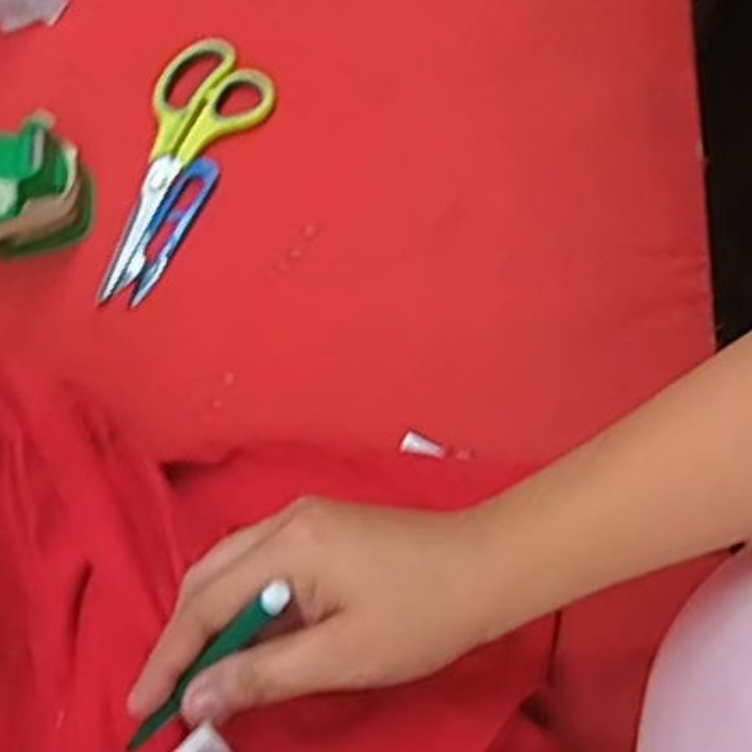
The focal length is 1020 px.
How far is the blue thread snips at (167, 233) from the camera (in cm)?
63.0
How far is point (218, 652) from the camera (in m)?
0.406
